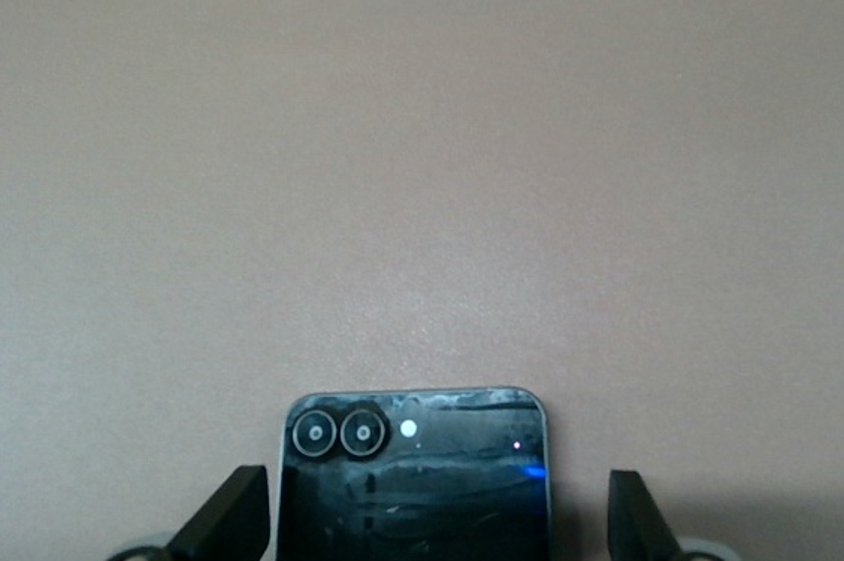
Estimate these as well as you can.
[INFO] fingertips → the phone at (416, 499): 2 centimeters
